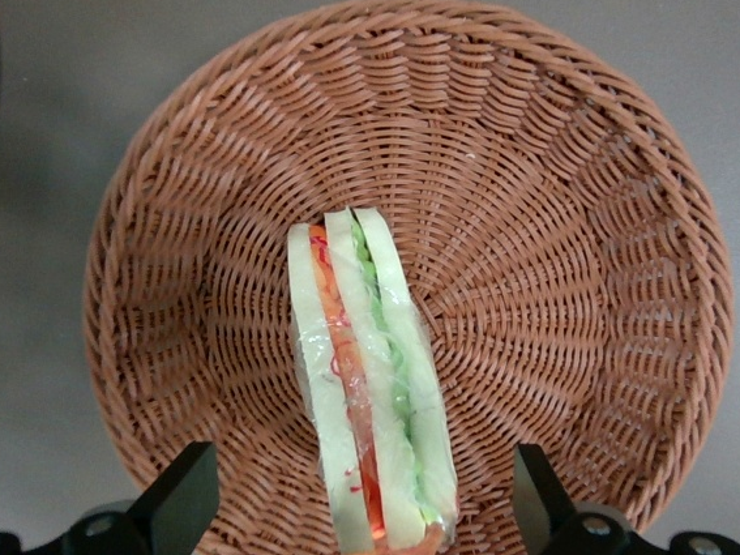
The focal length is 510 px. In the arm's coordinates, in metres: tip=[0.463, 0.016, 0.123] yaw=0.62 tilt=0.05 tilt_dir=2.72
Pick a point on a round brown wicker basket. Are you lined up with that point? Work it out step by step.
Round brown wicker basket: pixel (547, 231)
Going straight down, the gripper lands at: (373, 432)
Error right in the image ~ 0.082 m
Error up in the image ~ 0.069 m
Image right, in the arm's axes = (cos(yaw), sin(yaw)) = (cos(0.62), sin(0.62)) = (0.814, 0.581)
Image up, in the arm's axes = (-sin(yaw), cos(yaw)) = (-0.581, 0.814)
Move = error right * image right + error up * image up = 0.082 * (0.814, 0.581) + 0.069 * (-0.581, 0.814) = (0.027, 0.104) m
Target = tip + move = (0.463, 0.016) + (0.027, 0.104) = (0.490, 0.120) m
Distance to move = sqrt(0.027**2 + 0.104**2) = 0.107 m
Lined up (within 0.02 m)? 0.107 >= 0.02, so no
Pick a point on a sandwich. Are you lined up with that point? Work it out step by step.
Sandwich: pixel (364, 362)
Going straight down, the gripper lands at: (373, 432)
Error right in the image ~ -0.005 m
Error up in the image ~ 0.019 m
Image right, in the arm's axes = (cos(yaw), sin(yaw)) = (cos(0.62), sin(0.62)) = (0.814, 0.581)
Image up, in the arm's axes = (-sin(yaw), cos(yaw)) = (-0.581, 0.814)
Move = error right * image right + error up * image up = -0.005 * (0.814, 0.581) + 0.019 * (-0.581, 0.814) = (-0.015, 0.013) m
Target = tip + move = (0.463, 0.016) + (-0.015, 0.013) = (0.448, 0.029) m
Distance to move = sqrt((-0.015)**2 + 0.013**2) = 0.01985 m
Lined up (within 0.02 m)? 0.01985 < 0.02, so yes
